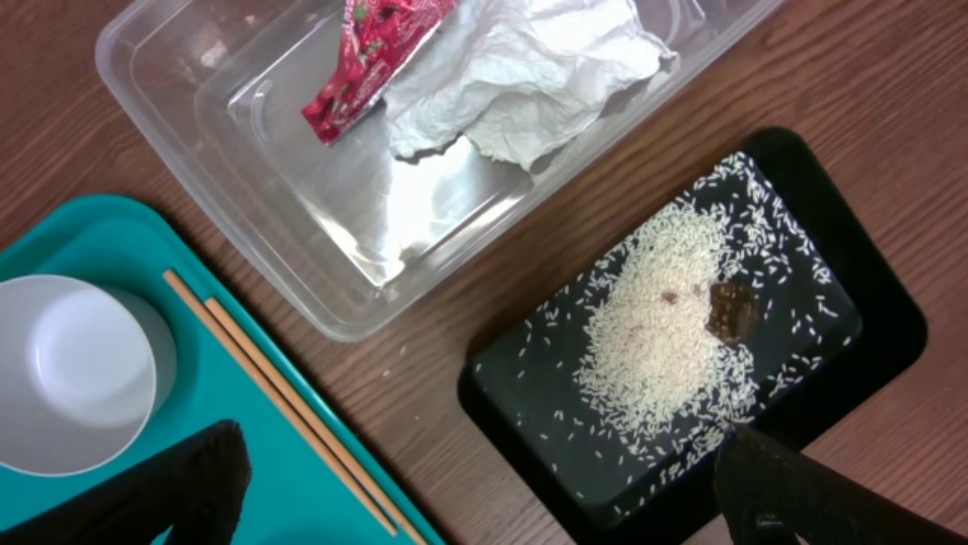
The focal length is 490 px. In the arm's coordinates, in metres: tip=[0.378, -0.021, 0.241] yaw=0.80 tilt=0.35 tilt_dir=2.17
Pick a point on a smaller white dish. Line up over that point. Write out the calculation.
Smaller white dish: pixel (85, 338)
Going straight down, the gripper lands at: (455, 289)
Error right in the picture ≈ -0.247 m
Error up in the picture ≈ -0.030 m
Picture right, in the arm's axes = (cos(yaw), sin(yaw)) = (cos(0.80), sin(0.80)) = (0.697, 0.717)
Picture up, in the arm's axes = (-sin(yaw), cos(yaw)) = (-0.717, 0.697)
Move = error right * picture right + error up * picture up = -0.247 * (0.697, 0.717) + (-0.030) * (-0.717, 0.697) = (-0.151, -0.198) m
Target = tip + move = (0.378, -0.021) + (-0.151, -0.198) = (0.227, -0.219) m
Length of the move = sqrt((-0.151)^2 + (-0.198)^2) = 0.249 m
Lined up before moving (within 0.02 m)? 0.249 >= 0.02, so no
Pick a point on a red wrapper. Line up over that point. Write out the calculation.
Red wrapper: pixel (387, 24)
Going straight down, the gripper lands at: (455, 289)
Error right in the picture ≈ -0.041 m
Error up in the picture ≈ 0.161 m
Picture right, in the arm's axes = (cos(yaw), sin(yaw)) = (cos(0.80), sin(0.80)) = (0.697, 0.717)
Picture up, in the arm's axes = (-sin(yaw), cos(yaw)) = (-0.717, 0.697)
Move = error right * picture right + error up * picture up = -0.041 * (0.697, 0.717) + 0.161 * (-0.717, 0.697) = (-0.144, 0.083) m
Target = tip + move = (0.378, -0.021) + (-0.144, 0.083) = (0.234, 0.062) m
Length of the move = sqrt((-0.144)^2 + 0.083^2) = 0.166 m
Lined up before moving (within 0.02 m)? 0.166 >= 0.02, so no
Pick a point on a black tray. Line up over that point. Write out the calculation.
Black tray: pixel (808, 409)
Going straight down, the gripper lands at: (455, 289)
Error right in the picture ≈ 0.251 m
Error up in the picture ≈ -0.086 m
Picture right, in the arm's axes = (cos(yaw), sin(yaw)) = (cos(0.80), sin(0.80)) = (0.697, 0.717)
Picture up, in the arm's axes = (-sin(yaw), cos(yaw)) = (-0.717, 0.697)
Move = error right * picture right + error up * picture up = 0.251 * (0.697, 0.717) + (-0.086) * (-0.717, 0.697) = (0.237, 0.120) m
Target = tip + move = (0.378, -0.021) + (0.237, 0.120) = (0.615, 0.099) m
Length of the move = sqrt(0.237^2 + 0.120^2) = 0.266 m
Lined up before moving (within 0.02 m)? 0.266 >= 0.02, so no
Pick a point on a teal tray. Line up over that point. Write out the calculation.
Teal tray: pixel (106, 242)
Going straight down, the gripper lands at: (455, 289)
Error right in the picture ≈ -0.233 m
Error up in the picture ≈ 0.033 m
Picture right, in the arm's axes = (cos(yaw), sin(yaw)) = (cos(0.80), sin(0.80)) = (0.697, 0.717)
Picture up, in the arm's axes = (-sin(yaw), cos(yaw)) = (-0.717, 0.697)
Move = error right * picture right + error up * picture up = -0.233 * (0.697, 0.717) + 0.033 * (-0.717, 0.697) = (-0.186, -0.144) m
Target = tip + move = (0.378, -0.021) + (-0.186, -0.144) = (0.192, -0.165) m
Length of the move = sqrt((-0.186)^2 + (-0.144)^2) = 0.235 m
Lined up before moving (within 0.02 m)? 0.235 >= 0.02, so no
